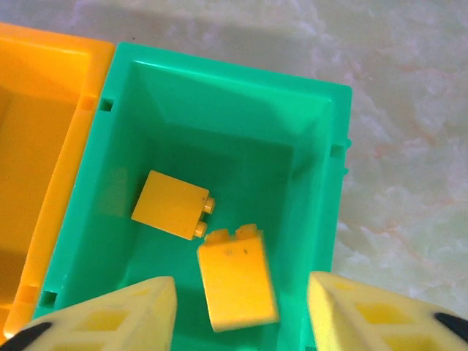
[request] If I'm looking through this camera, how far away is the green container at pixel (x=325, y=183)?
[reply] approx. 130 mm
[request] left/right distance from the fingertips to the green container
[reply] right 39 mm
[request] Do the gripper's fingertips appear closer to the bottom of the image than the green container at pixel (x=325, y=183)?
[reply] yes
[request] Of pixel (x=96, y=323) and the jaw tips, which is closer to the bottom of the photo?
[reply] pixel (x=96, y=323)
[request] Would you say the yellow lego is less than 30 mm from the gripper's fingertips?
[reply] no
